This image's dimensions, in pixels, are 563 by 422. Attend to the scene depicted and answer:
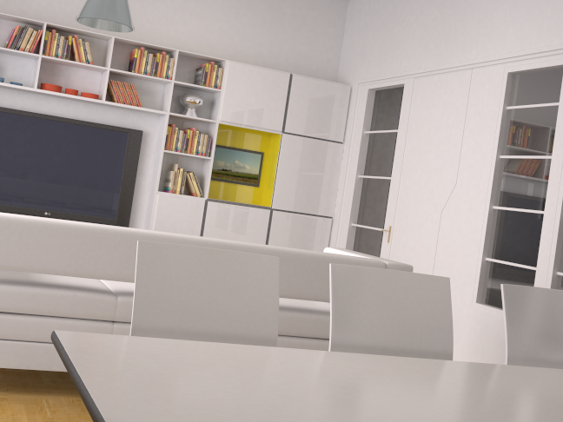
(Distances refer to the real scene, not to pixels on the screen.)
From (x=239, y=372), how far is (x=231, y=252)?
801 millimetres

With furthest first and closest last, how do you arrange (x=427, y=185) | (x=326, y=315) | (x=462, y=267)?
(x=427, y=185) > (x=462, y=267) > (x=326, y=315)

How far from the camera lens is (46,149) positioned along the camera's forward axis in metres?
7.48

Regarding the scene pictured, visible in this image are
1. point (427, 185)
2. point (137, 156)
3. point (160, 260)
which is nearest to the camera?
point (160, 260)

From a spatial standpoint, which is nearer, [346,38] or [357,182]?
[357,182]

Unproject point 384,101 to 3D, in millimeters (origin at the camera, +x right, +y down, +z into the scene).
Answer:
(1130, -1212, 8544)

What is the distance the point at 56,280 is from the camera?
3.95 m

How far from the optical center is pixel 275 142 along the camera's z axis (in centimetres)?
837

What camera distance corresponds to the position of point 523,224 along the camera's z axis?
5.92m

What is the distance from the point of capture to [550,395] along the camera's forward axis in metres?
2.02

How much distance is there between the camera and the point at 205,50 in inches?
324

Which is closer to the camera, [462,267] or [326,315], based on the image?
[326,315]

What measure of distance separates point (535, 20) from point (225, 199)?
12.2 ft

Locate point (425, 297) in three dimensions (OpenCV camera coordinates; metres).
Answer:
(0.50, 0.30, 2.74)

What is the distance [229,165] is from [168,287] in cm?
605

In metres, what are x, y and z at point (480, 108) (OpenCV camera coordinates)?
(1.64, -0.85, 6.48)

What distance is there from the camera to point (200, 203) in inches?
312

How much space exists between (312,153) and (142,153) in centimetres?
184

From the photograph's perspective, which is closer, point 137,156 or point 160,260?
point 160,260

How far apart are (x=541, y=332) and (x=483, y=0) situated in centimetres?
437

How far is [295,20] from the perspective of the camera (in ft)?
28.3

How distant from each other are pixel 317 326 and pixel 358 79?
15.4ft

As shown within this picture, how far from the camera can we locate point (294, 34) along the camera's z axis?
8647 millimetres
